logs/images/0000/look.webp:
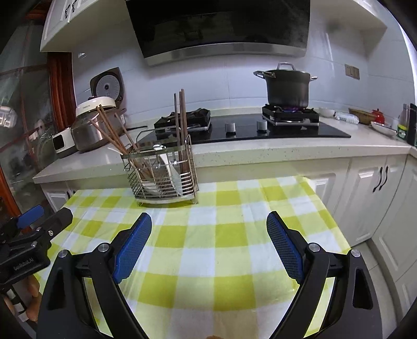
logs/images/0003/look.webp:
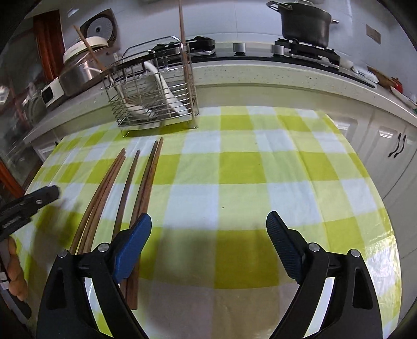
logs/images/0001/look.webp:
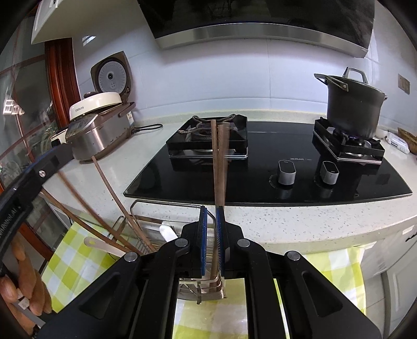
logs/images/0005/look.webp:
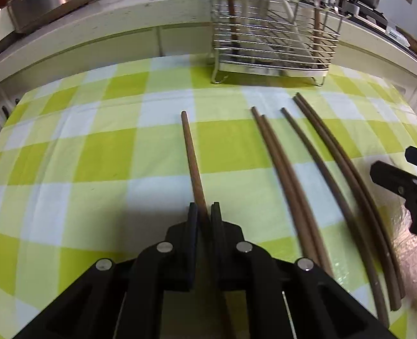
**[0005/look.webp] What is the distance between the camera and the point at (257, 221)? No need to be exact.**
13 cm

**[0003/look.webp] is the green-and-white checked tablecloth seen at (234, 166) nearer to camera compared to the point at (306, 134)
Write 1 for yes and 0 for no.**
1

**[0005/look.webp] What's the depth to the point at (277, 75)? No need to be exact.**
20 cm

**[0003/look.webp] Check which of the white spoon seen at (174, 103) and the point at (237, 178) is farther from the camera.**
the white spoon seen at (174, 103)

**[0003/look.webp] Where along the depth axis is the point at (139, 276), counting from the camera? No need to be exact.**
12 cm

